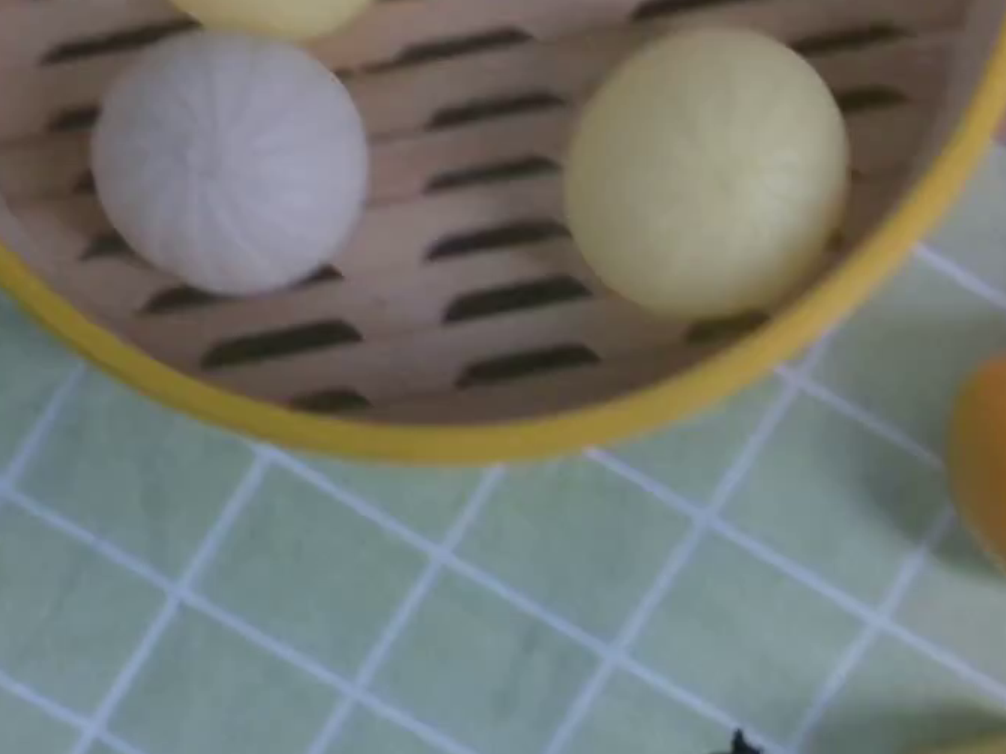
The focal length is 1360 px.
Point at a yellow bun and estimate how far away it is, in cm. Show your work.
Location: (708, 153)
Endpoints: (706, 29), (706, 318)
Size in the image = 318 - 29 = 289 px
Real size: about 5.5 cm
Depth = focal length * real size / size in the image = 1360 * 5.5 / 289 = 25.9 cm
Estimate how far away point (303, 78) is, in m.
0.252
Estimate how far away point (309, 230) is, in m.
0.255
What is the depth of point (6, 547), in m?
0.322
